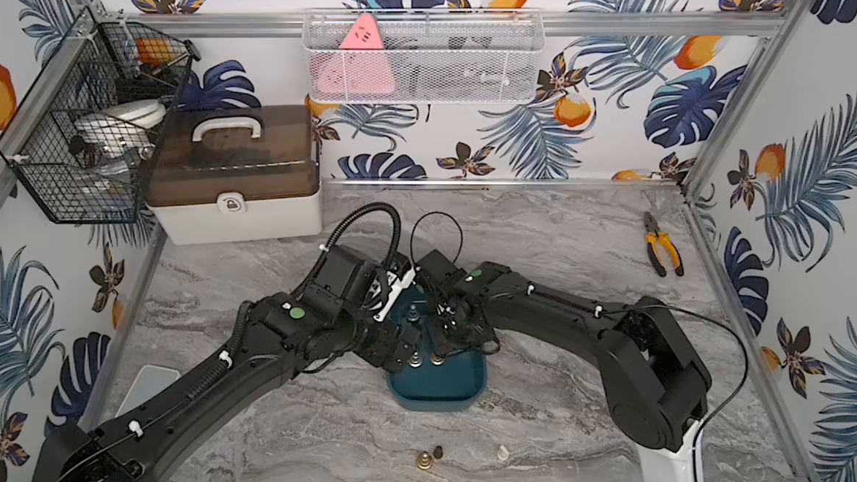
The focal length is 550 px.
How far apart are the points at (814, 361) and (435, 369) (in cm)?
62.3
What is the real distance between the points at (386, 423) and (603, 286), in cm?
50.3
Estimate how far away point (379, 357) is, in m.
0.716
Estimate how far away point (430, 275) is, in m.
0.775
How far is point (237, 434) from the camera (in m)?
0.879
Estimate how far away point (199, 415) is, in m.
0.471
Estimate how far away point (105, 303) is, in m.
1.019
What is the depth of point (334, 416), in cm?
90.3
